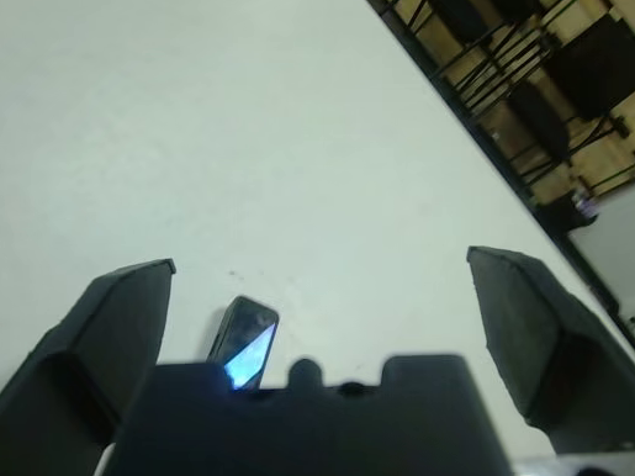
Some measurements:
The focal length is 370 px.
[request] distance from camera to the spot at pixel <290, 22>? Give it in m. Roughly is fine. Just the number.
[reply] 0.4
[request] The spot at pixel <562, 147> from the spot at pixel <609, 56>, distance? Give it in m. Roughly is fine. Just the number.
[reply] 0.5
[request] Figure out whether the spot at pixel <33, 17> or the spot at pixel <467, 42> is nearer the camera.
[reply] spot at pixel <33, 17>
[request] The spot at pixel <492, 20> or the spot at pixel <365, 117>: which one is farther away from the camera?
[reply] spot at pixel <492, 20>
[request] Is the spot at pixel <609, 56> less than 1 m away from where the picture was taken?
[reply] No.
